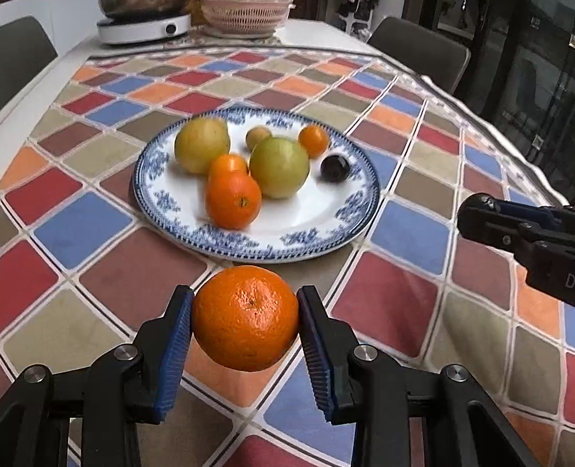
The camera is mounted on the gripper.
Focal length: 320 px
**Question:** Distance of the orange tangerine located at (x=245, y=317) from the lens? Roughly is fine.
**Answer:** 10 centimetres.

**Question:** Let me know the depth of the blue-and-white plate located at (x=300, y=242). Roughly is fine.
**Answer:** 22 centimetres.

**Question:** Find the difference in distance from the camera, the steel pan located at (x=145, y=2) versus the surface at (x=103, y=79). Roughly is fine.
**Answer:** 9 centimetres.

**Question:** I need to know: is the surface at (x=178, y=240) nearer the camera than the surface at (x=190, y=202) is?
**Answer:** Yes.

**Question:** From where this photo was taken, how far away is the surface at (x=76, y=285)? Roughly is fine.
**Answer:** 18 centimetres.

